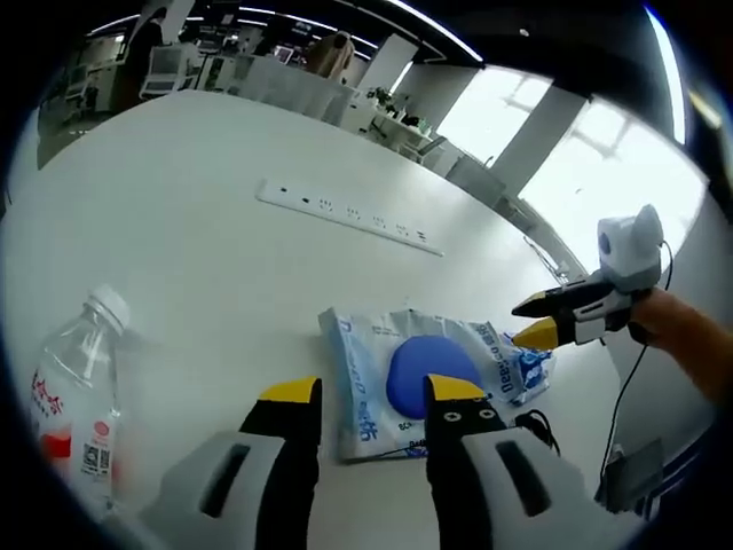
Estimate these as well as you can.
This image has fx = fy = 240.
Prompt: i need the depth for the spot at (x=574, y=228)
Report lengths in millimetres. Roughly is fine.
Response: Approx. 1700 mm

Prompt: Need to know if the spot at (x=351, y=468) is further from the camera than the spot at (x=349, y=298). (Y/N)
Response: N

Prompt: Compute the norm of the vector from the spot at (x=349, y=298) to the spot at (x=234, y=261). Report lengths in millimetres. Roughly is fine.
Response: Approx. 110 mm

